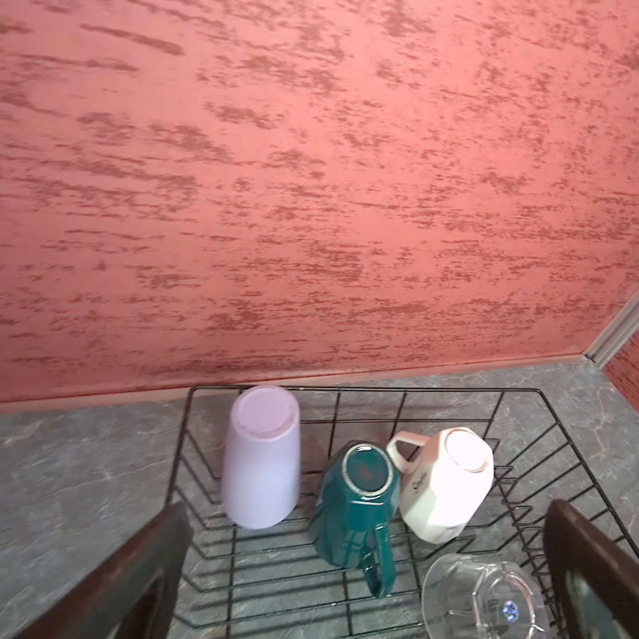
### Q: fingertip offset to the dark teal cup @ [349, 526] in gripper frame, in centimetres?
Left by 1.1 cm, down by 21.4 cm, forward by 14.8 cm.

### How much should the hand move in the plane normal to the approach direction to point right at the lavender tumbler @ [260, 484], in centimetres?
Left by 9.2 cm, down by 18.7 cm.

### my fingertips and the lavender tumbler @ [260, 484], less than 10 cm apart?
No.

